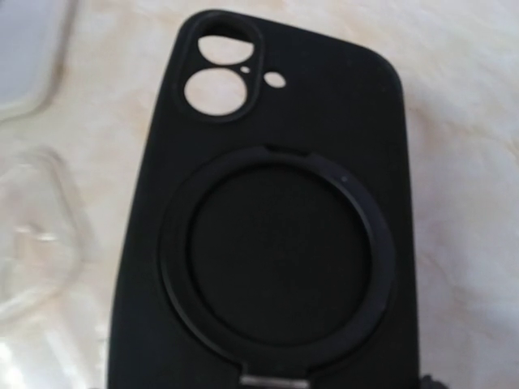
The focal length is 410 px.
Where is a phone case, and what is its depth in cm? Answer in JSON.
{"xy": [268, 271], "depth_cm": 9.3}
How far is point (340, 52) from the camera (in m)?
0.12
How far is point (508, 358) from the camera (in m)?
0.14
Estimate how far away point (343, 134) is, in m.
0.11
